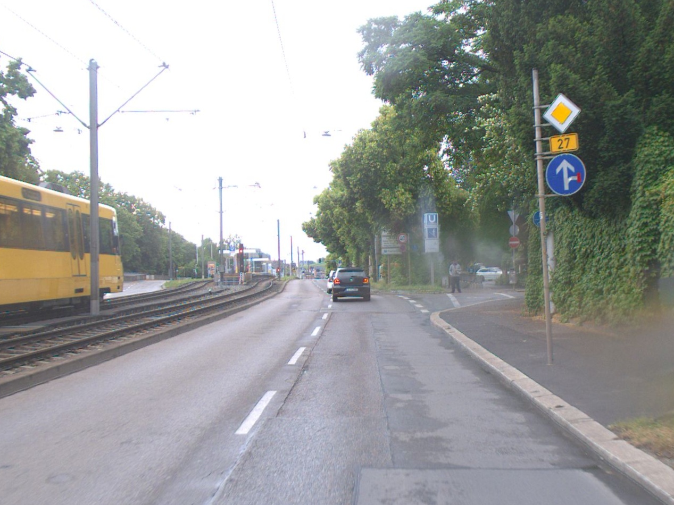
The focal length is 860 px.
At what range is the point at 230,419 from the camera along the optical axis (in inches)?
365

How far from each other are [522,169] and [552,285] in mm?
3029

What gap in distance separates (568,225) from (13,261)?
13.5 metres

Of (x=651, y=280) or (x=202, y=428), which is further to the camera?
(x=651, y=280)

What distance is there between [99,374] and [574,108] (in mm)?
8033

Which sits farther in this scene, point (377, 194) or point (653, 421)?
point (377, 194)

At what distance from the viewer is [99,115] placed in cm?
2660

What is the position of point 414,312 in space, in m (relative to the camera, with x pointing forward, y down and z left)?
(29.38, 1.98, -2.67)

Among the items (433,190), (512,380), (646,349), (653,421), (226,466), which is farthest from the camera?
(433,190)

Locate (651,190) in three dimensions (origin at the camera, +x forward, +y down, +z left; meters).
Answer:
(15.12, -1.07, -5.63)

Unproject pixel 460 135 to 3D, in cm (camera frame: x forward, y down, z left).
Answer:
(2822, -367, -408)

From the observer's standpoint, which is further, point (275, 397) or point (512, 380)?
point (512, 380)

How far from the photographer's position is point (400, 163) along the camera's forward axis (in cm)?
5305

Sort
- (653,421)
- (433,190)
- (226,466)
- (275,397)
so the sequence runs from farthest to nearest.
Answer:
(433,190)
(275,397)
(653,421)
(226,466)

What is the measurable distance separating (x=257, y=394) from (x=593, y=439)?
493 cm

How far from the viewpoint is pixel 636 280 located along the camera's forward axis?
52.3ft

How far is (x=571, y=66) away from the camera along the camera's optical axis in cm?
1572

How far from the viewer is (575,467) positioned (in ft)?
22.4

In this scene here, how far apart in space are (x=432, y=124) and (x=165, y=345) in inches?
557

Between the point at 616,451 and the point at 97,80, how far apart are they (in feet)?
74.6

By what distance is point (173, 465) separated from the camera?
7.05 metres

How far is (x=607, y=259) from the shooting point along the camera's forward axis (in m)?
17.6

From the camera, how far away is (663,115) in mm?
15250
